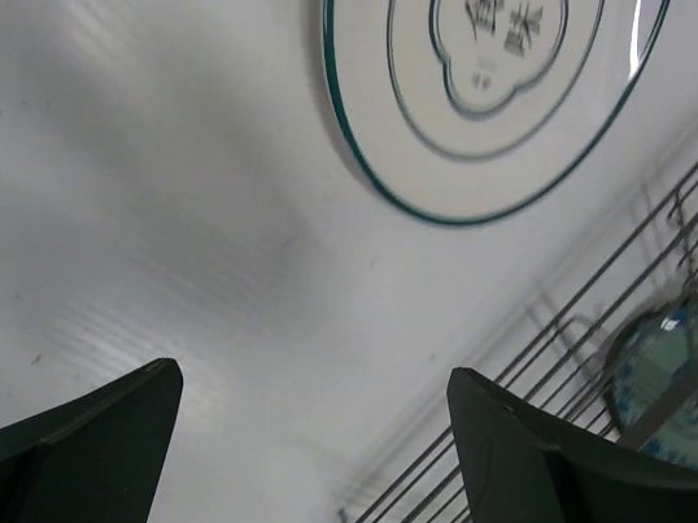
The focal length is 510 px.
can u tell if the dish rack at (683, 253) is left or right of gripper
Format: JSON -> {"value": "right"}
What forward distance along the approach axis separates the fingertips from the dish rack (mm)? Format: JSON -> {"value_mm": 213}
